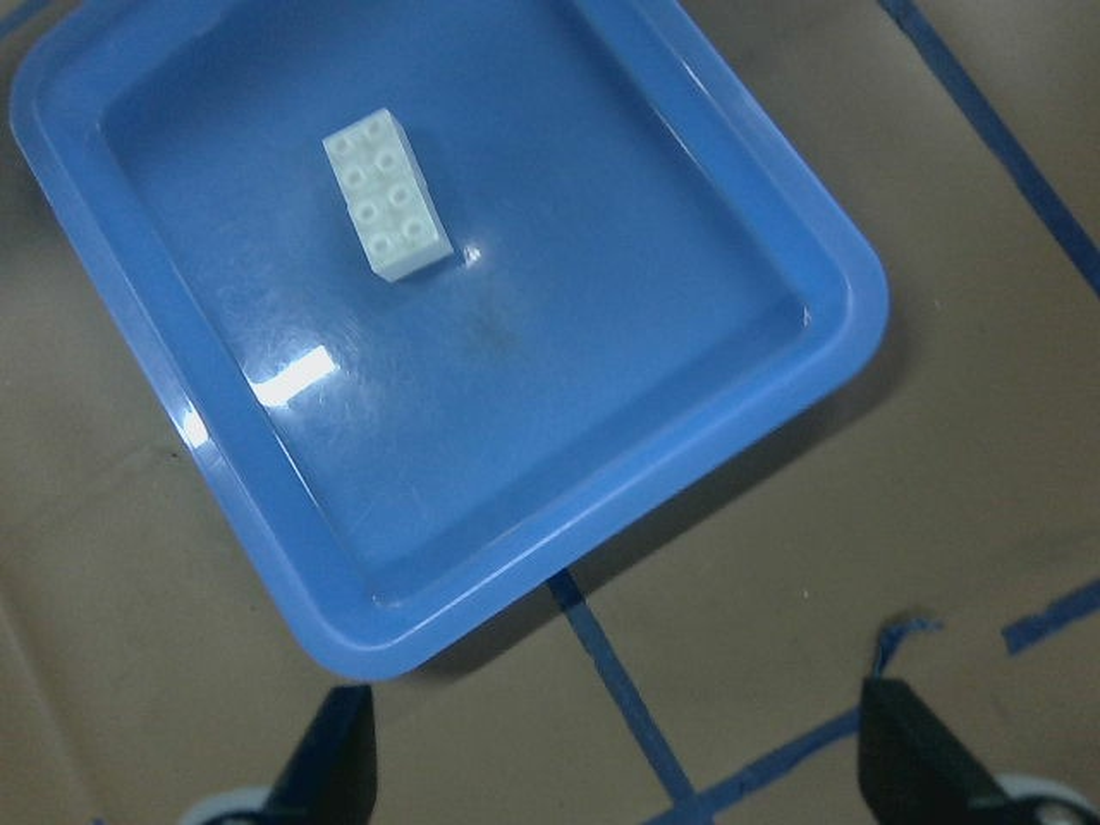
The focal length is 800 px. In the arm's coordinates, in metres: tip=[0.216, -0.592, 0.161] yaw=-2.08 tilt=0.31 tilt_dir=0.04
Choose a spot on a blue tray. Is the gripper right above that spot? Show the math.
Blue tray: at (415, 446)
Spot straight below the gripper: (655, 622)
Offset right in the image ≈ -0.097 m
Offset up in the image ≈ 0.074 m
Image right, in the arm's axes = (cos(yaw), sin(yaw)) = (cos(-2.08), sin(-2.08)) = (-0.487, -0.873)
Image up, in the arm's axes = (-sin(yaw), cos(yaw)) = (0.873, -0.487)
Move = offset right * image right + offset up * image up = -0.097 * (-0.487, -0.873) + 0.074 * (0.873, -0.487) = (0.112, 0.049) m
New position = tip + move = (0.216, -0.592) + (0.112, 0.049) = (0.328, -0.543) m
Length of the move = sqrt(0.112^2 + 0.049^2) = 0.122 m
Lined up (within 0.02 m)? 0.122 >= 0.02, so no
